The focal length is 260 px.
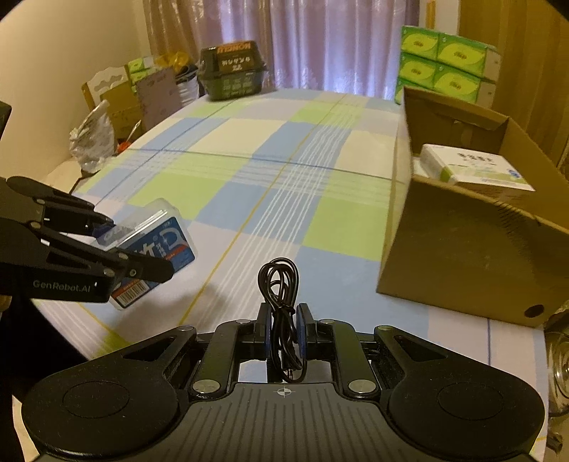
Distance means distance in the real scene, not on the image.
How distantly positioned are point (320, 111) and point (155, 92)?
1058mm

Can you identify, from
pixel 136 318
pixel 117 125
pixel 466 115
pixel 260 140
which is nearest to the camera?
pixel 136 318

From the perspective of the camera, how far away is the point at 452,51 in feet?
1.289

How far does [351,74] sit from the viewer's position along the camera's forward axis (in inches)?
52.21

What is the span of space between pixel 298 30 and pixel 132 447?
175.0 centimetres

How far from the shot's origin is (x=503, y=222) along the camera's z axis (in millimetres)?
140

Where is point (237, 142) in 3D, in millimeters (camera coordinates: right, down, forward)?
(-90, -202, 490)

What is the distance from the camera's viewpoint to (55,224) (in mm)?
143

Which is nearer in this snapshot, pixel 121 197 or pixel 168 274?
pixel 168 274

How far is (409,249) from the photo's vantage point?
0.196 meters

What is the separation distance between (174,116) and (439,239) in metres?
0.728

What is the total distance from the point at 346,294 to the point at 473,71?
571 millimetres

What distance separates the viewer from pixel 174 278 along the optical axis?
0.891 ft

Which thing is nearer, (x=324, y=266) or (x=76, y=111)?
(x=324, y=266)

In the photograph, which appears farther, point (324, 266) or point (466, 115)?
point (466, 115)

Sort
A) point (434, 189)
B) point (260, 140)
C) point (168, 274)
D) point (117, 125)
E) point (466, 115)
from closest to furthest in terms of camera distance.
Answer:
point (434, 189) < point (168, 274) < point (466, 115) < point (260, 140) < point (117, 125)

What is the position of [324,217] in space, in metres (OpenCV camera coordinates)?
(0.051, -0.036, 0.329)

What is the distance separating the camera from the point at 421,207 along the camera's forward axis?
16.6cm

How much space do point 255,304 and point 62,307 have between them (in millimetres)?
253

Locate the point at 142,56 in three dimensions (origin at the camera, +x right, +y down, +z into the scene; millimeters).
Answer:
(-1116, -1501, 1486)

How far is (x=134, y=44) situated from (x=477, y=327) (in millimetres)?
2428

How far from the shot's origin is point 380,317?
0.753 ft

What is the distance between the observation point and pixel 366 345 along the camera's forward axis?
0.085 meters
